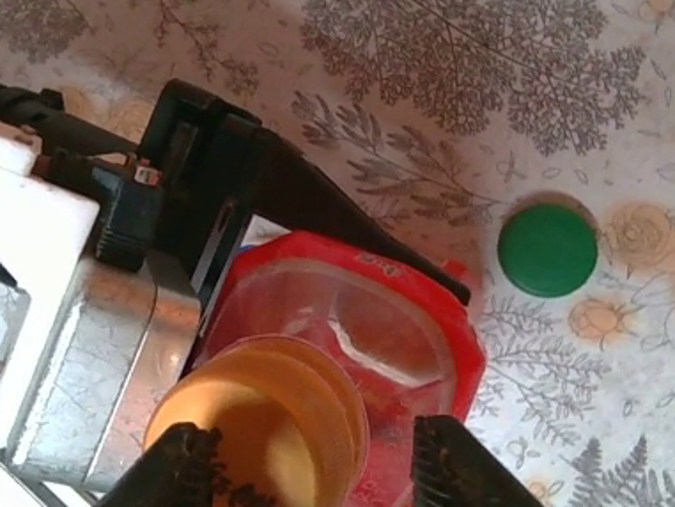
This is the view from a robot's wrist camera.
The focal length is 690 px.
What is the lateral distance, with direction, from the gripper tips to the orange cap @ (263, 451)? Tell me briefly. Answer: I'd say 7 millimetres to the left.
What is the lateral distance, with direction, from the gripper tips to the green cap @ (548, 247)? Tell me briefly. Answer: I'd say 102 millimetres to the right.
Going 100 millimetres along the direction the fingers point: short of the green cap @ (548, 247) still? Write 1 for yes and 0 for no. Answer: 1
